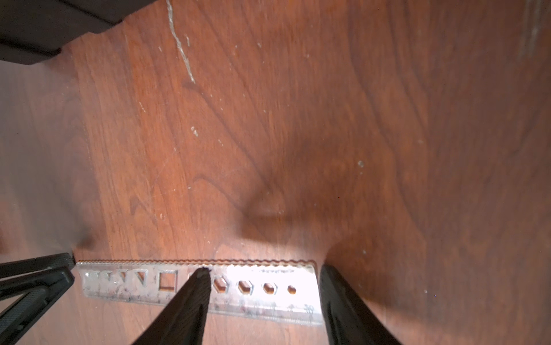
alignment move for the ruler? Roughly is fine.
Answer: left 0 centimetres; down 2 centimetres
